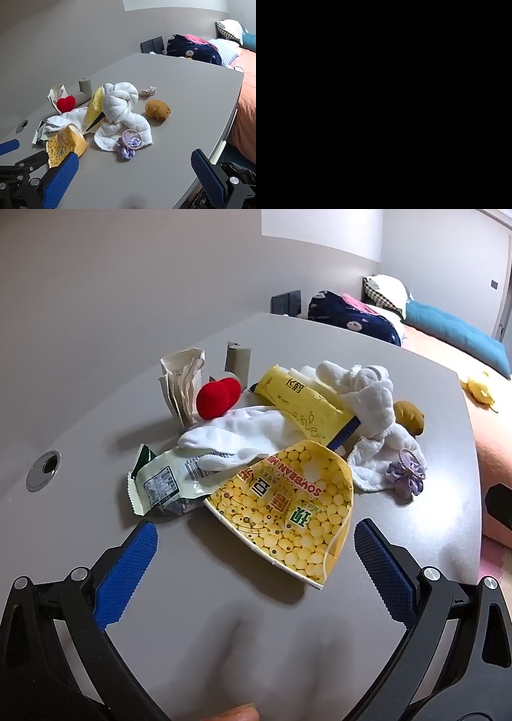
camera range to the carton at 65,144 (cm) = 20.6
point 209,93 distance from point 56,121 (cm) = 34.9
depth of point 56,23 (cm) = 37.9
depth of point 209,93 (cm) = 27.5
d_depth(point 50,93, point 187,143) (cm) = 12.2
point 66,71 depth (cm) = 47.7
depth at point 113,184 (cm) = 16.7
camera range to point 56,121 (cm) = 27.2
